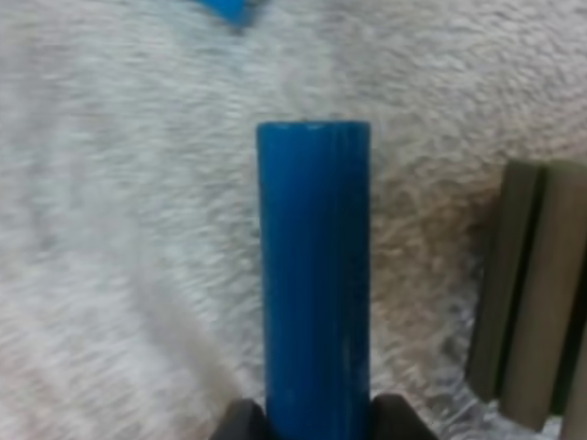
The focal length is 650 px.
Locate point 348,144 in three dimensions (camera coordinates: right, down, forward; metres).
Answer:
(0.007, -0.010, 0.085)

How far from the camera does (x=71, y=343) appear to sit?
14.2cm

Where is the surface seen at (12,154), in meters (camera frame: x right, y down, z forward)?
(-0.057, -0.013, 0.134)

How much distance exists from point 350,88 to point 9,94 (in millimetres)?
67

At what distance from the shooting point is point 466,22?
12.1cm

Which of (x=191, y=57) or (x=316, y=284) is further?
(x=191, y=57)

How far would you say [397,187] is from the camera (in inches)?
5.05

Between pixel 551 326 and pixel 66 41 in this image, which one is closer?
pixel 551 326

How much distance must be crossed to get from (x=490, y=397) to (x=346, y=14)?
0.238 feet

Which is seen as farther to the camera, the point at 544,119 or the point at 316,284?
the point at 544,119

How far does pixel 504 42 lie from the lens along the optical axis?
0.398 ft

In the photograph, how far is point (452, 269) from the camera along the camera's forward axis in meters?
0.13

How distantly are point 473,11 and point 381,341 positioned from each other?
0.215 ft

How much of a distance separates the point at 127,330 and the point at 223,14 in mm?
68

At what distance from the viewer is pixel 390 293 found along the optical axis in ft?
0.43

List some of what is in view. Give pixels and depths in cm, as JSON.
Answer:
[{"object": "blue cylinder", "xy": [315, 288], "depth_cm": 8.6}]

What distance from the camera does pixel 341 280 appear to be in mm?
86

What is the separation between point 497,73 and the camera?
0.12 m
